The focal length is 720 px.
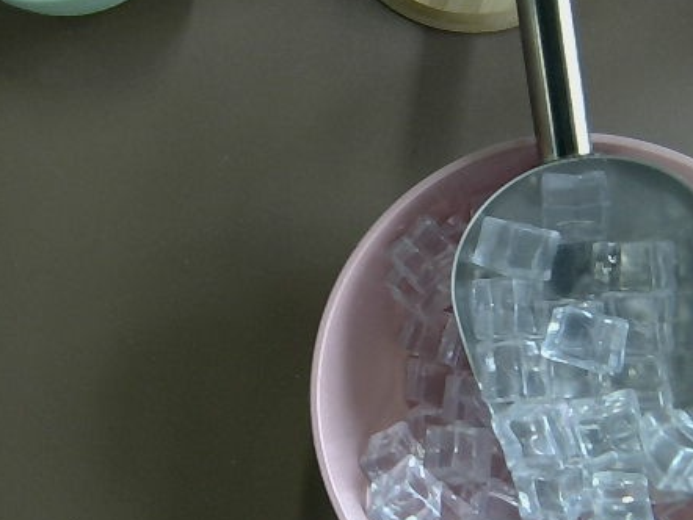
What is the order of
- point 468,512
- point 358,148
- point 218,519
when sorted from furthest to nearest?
1. point 358,148
2. point 218,519
3. point 468,512

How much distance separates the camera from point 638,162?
268 mm

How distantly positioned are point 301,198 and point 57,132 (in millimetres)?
137

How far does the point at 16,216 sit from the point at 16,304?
4.7cm

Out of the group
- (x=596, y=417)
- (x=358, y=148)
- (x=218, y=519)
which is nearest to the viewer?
(x=596, y=417)

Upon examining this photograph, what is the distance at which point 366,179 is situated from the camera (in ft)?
1.249

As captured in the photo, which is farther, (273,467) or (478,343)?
(273,467)

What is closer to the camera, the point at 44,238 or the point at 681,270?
the point at 681,270

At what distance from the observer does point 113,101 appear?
15.32 inches

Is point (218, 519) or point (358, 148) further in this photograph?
point (358, 148)

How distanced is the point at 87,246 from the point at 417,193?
0.194 metres

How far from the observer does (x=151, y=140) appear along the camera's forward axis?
386mm

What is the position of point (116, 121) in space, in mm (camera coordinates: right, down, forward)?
(-123, -74, 388)

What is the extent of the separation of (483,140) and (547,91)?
0.122 m

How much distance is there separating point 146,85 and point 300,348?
0.164m

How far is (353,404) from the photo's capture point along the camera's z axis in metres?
0.313

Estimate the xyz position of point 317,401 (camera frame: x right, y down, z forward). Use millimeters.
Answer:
(-11, 53, 267)

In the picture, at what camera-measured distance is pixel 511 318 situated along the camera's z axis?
0.282 metres

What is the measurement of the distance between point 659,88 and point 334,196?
0.577 feet

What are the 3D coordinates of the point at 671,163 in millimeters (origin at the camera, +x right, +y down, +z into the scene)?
(122, -36, 277)

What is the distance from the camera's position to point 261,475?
1.183ft

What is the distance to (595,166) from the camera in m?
0.272

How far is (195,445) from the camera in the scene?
0.363m
